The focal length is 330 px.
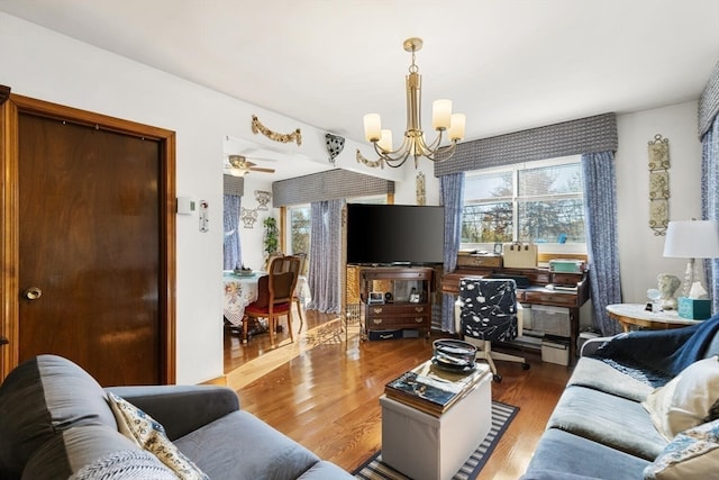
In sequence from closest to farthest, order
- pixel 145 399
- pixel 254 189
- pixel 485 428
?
pixel 145 399
pixel 485 428
pixel 254 189

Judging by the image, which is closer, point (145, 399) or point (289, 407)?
point (145, 399)

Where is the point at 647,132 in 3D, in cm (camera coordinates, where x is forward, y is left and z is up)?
(312, -271, 101)

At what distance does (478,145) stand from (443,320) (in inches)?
87.9

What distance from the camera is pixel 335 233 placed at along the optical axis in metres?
5.70

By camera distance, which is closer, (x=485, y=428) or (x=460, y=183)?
(x=485, y=428)

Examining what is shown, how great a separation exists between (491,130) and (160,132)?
3.24 meters

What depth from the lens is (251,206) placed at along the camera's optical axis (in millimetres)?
6602

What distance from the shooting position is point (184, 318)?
250 centimetres

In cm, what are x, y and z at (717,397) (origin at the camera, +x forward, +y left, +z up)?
(129, -138, -61)

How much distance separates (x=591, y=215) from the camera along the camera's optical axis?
3320 mm

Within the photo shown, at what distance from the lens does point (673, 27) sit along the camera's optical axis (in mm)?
1905

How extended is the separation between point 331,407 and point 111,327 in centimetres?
161

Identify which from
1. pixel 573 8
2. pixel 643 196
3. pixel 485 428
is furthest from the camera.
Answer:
pixel 643 196

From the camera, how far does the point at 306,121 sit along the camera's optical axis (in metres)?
3.35

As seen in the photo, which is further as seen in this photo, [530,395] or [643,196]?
[643,196]

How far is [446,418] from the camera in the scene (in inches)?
64.8

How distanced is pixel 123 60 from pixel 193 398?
2159 millimetres

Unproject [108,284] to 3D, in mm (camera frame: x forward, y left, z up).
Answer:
(2191, 1654, -296)

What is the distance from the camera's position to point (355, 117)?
3256 millimetres

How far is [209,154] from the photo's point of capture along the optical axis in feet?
8.63

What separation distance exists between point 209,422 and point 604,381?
81.6 inches

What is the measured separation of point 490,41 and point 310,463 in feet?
7.80
